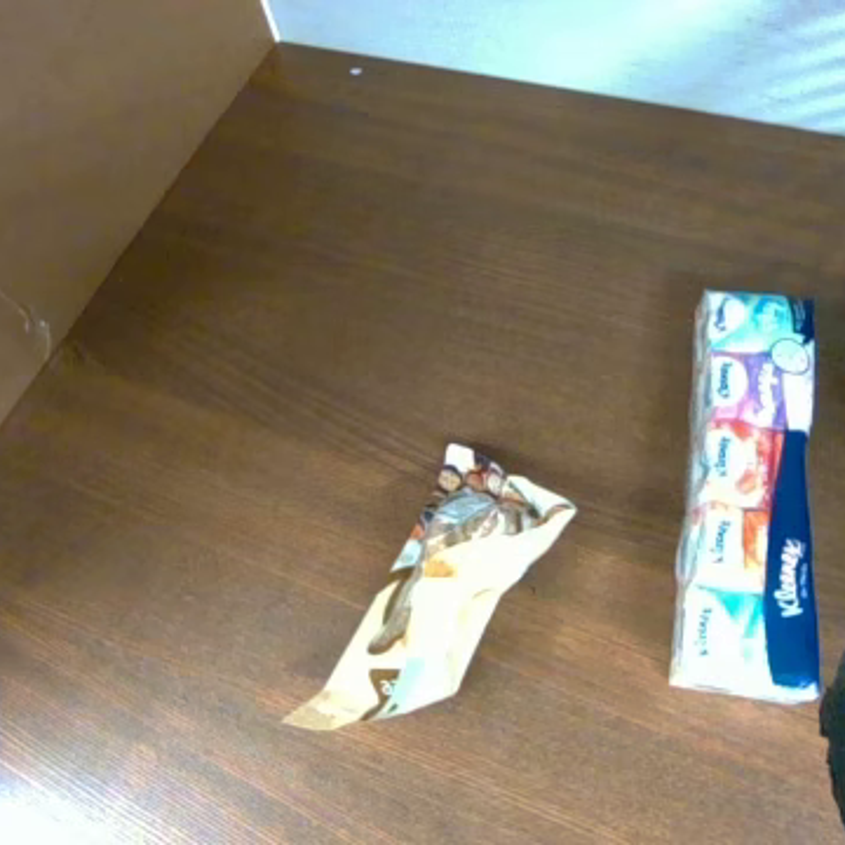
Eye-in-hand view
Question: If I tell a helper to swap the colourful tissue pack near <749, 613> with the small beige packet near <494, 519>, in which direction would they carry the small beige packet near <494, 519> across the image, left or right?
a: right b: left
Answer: a

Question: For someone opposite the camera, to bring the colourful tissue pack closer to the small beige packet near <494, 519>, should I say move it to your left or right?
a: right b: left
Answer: a

